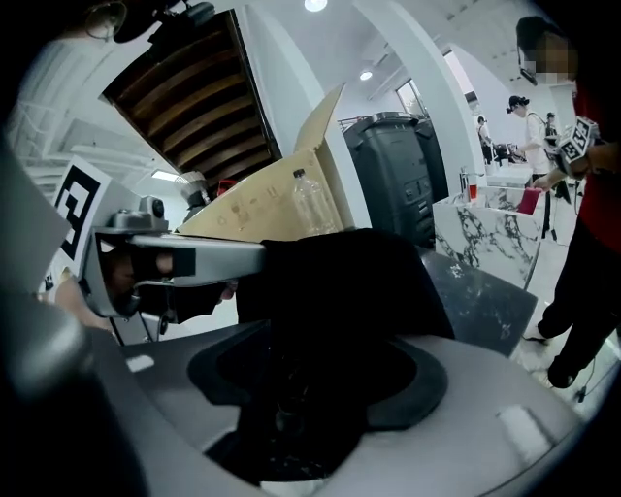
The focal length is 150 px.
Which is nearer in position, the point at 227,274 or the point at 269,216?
the point at 227,274

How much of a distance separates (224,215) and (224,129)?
1772 millimetres

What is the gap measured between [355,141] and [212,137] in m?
1.715

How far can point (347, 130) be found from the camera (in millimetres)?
714

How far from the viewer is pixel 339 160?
60.5cm

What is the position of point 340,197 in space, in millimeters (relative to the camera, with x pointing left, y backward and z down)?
(-148, -690, -251)

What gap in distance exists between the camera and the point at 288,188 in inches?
16.09

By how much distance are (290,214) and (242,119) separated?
6.032 ft

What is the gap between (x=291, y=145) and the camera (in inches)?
49.26

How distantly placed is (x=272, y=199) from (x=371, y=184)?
680 millimetres

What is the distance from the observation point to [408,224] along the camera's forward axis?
0.831 m

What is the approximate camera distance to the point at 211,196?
4.835 feet

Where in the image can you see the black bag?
(349, 282)

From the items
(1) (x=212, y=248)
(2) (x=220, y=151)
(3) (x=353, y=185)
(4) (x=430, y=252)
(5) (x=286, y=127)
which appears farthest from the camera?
(2) (x=220, y=151)

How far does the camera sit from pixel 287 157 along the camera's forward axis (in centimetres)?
37.4

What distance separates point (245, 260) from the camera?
0.104 metres

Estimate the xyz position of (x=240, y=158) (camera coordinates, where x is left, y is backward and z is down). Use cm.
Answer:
(100.0, -179.9, -129.1)

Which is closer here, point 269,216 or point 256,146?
point 269,216
